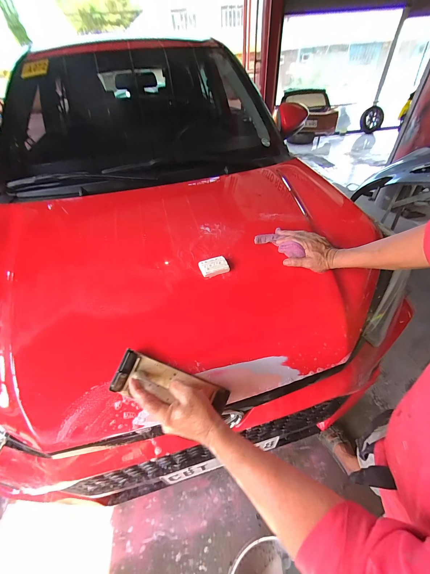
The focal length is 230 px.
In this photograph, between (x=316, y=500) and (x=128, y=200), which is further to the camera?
(x=128, y=200)

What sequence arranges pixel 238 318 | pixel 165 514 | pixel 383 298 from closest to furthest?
1. pixel 238 318
2. pixel 383 298
3. pixel 165 514

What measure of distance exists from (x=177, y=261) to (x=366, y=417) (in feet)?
4.11

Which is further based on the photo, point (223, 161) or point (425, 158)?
point (425, 158)

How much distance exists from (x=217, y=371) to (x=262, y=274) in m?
0.28

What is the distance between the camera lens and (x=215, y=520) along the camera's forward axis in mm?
958

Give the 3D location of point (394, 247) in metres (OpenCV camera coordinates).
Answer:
(0.365, -0.080, 0.466)

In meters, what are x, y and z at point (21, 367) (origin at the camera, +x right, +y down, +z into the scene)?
(-0.402, 0.166, 0.476)

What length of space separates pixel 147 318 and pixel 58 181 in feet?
2.71

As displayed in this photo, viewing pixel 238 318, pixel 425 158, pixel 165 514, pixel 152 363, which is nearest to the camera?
pixel 152 363

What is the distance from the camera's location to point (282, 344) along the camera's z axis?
51.5cm

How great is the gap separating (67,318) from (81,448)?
26.8 cm

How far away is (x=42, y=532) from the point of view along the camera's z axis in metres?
1.01

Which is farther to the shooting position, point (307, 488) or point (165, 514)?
point (165, 514)

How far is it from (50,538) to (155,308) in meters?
1.28

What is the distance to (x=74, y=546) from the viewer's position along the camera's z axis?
968mm

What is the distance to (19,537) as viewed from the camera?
1.00 meters

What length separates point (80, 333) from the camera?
50.9cm

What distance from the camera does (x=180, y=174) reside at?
3.352 feet

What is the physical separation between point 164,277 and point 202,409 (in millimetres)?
328

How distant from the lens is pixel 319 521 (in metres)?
0.26

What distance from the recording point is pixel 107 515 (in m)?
1.00

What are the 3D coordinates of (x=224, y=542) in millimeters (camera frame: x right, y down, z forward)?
(40, 1016, 912)
